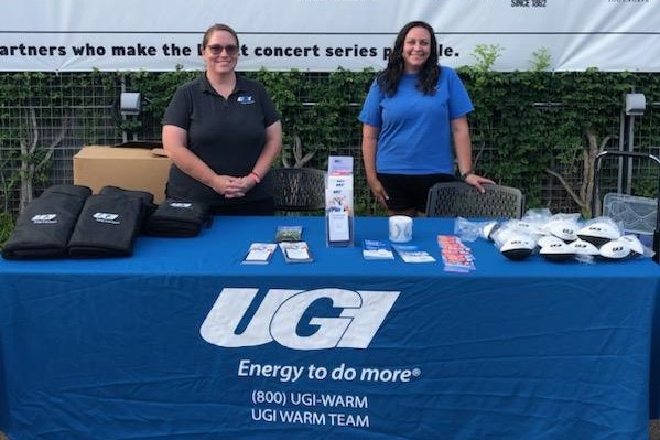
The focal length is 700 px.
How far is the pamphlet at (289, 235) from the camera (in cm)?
228.6
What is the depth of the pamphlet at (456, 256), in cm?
208.4
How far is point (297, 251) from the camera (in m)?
2.082
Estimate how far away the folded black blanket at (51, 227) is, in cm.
204.7
